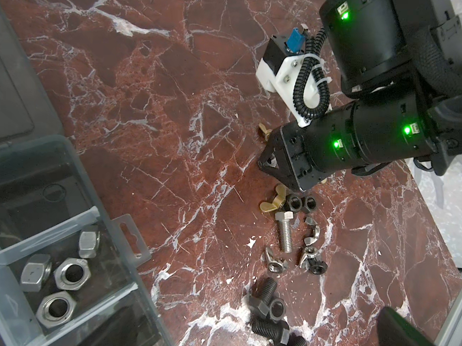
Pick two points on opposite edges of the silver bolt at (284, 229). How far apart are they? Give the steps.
Physical size ≈ 5.0 cm
Endpoints: (284, 211), (284, 251)
Apparent size = 251 - 211 = 40 px
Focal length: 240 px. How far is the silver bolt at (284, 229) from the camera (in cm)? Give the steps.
Depth = focal length * physical size / apparent size = 240 * 5.0 / 40 = 30.0 cm
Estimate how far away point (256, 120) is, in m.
0.352
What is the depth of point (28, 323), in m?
0.178
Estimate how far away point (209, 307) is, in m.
0.260
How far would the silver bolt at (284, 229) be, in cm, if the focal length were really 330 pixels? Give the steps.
Depth = focal length * physical size / apparent size = 330 * 5.0 / 40 = 41.2 cm
